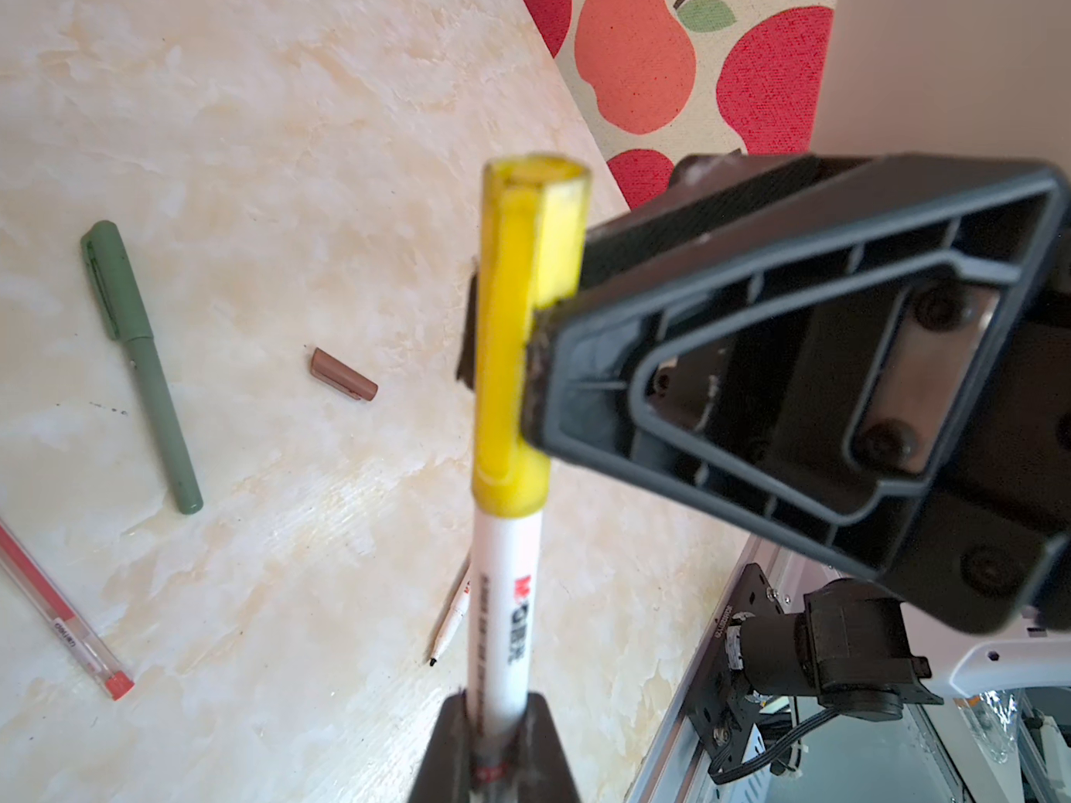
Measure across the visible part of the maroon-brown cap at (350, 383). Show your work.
True size ≈ 4.2 cm
Opposite edges: (310, 358), (373, 398)
Size in the image = √((373 − 310)² + (398 − 358)²) = 75 px
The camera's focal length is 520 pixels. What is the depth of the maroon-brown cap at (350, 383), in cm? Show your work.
Depth = focal length × true size ÷ size in the image = 520 × 4.2 ÷ 75 = 29.1 cm
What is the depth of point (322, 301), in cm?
32.4
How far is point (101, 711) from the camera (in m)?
0.203
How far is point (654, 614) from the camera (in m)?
0.433
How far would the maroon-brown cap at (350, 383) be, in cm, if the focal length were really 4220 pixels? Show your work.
Depth = focal length × true size ÷ size in the image = 4220 × 4.2 ÷ 75 = 236.3 cm
